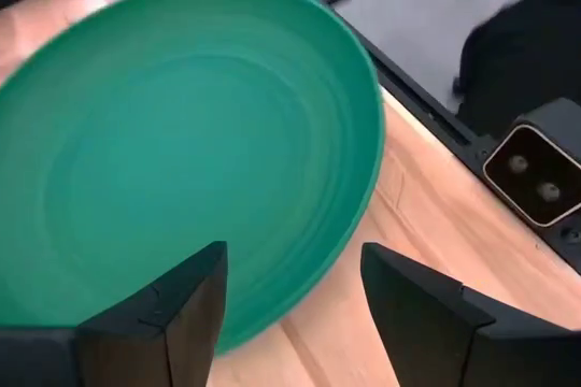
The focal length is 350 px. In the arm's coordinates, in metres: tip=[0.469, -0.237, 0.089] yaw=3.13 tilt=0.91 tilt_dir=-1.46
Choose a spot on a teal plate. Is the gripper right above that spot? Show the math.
Teal plate: at (178, 133)
Spot straight below the gripper: (309, 295)
Error right in the image ≈ -0.084 m
Error up in the image ≈ 0.121 m
Image right, in the arm's axes = (cos(yaw), sin(yaw)) = (cos(3.13), sin(3.13)) = (-1.000, 0.012)
Image up, in the arm's axes = (-sin(yaw), cos(yaw)) = (-0.012, -1.000)
Move = error right * image right + error up * image up = -0.084 * (-1.000, 0.012) + 0.121 * (-0.012, -1.000) = (0.083, -0.122) m
Goal = tip + move = (0.469, -0.237) + (0.083, -0.122) = (0.552, -0.359) m
Length of the move = sqrt(0.083^2 + (-0.122)^2) = 0.148 m
Lined up (within 0.02 m)? 0.148 >= 0.02, so no
